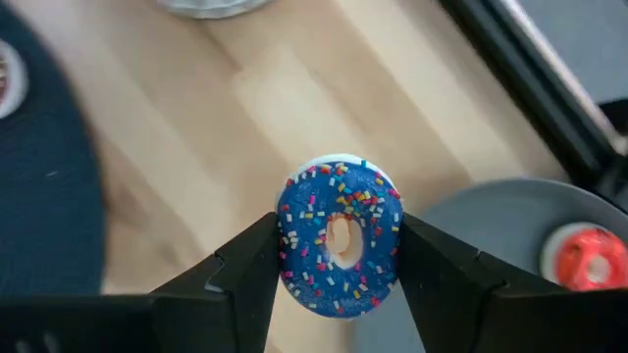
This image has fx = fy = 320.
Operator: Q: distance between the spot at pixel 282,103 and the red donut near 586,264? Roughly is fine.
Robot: about 20 cm
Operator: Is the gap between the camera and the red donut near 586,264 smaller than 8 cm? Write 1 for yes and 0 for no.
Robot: 0
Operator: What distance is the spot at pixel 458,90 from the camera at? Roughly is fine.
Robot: about 20 cm
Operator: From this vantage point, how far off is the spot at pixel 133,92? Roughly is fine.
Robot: about 20 cm
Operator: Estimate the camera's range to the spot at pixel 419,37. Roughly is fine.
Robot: about 20 cm
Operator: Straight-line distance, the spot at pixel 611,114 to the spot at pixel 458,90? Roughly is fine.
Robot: about 10 cm
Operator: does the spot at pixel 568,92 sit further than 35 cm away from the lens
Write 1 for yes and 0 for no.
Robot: 0
